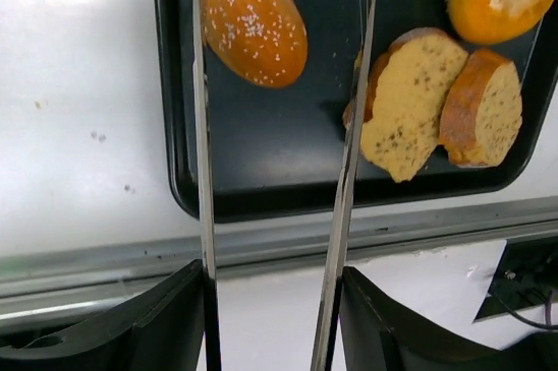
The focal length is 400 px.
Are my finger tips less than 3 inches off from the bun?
no
